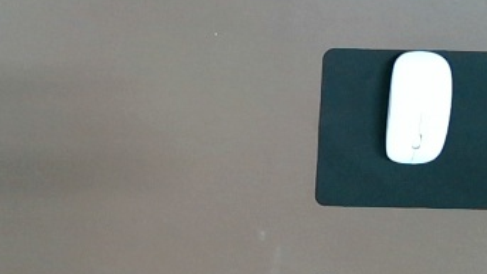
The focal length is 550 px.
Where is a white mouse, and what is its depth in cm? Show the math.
Position in the image: (423, 75)
Edges: (414, 164), (424, 51)
Apparent size = √((424 - 414)² + (164 - 51)²) = 113 px
Physical size ≈ 11.2 cm
Distance = focal length · physical size / apparent size = 550 · 11.2 / 113 = 54.5 cm
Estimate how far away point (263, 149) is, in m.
0.559
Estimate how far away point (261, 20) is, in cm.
53.9
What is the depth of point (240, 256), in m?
0.578
